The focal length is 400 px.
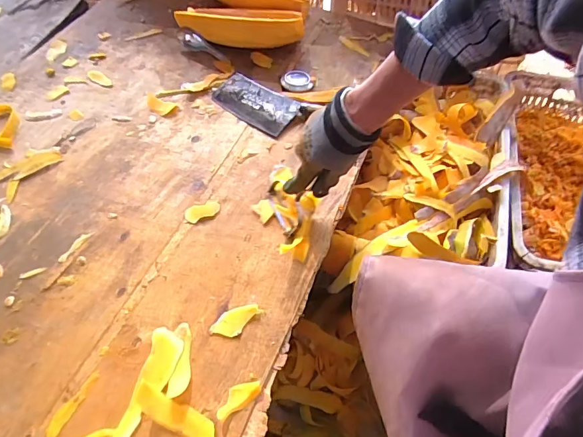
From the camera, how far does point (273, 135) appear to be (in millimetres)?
695

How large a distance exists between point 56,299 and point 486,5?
1.935 ft

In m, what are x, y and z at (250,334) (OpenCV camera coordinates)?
(-0.050, 0.145, 0.498)

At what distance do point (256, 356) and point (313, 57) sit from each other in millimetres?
610

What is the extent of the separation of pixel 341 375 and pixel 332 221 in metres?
0.31

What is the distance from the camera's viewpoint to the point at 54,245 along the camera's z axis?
587 mm

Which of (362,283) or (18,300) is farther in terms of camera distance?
(18,300)

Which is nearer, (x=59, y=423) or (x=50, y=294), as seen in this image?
(x=59, y=423)

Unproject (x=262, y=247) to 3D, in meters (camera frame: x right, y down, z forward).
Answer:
(-0.041, 0.041, 0.569)

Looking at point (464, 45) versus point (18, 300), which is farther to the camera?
point (18, 300)

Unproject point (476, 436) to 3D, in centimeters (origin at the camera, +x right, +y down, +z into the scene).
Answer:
(18.7, 22.1, 38.8)

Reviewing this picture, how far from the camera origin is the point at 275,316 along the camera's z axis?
511mm

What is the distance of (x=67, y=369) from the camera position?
1.591 feet

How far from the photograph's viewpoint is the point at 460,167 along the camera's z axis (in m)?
0.70

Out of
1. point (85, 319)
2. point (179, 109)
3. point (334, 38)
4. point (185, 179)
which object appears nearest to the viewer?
point (85, 319)

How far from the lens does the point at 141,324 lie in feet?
1.68

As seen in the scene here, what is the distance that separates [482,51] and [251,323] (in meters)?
0.40

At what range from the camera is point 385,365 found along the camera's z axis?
1.168 ft

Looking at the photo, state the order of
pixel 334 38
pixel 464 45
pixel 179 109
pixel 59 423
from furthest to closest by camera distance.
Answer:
pixel 334 38 → pixel 179 109 → pixel 59 423 → pixel 464 45

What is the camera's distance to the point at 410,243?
0.60 meters

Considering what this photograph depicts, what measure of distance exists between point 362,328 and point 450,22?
0.30m

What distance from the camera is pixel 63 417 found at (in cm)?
45.5

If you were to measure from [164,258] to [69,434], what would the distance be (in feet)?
0.73
